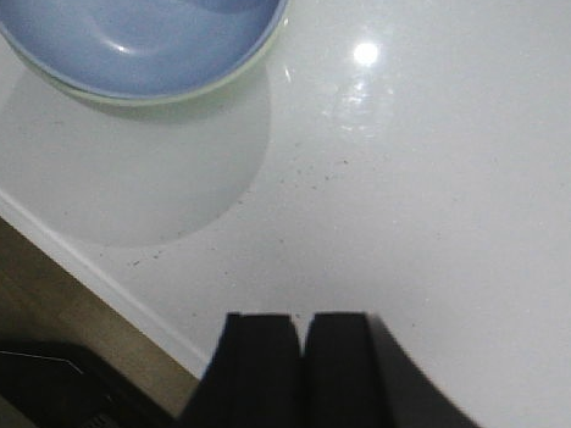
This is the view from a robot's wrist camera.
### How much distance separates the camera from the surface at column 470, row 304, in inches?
11.5 inches.

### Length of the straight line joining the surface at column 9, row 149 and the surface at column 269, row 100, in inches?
5.3 inches.

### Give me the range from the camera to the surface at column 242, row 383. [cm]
9.2 centimeters.

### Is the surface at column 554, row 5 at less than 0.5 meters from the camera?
Yep.

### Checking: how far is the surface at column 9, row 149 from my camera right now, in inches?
12.2 inches.

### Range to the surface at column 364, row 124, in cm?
31.8 centimeters.

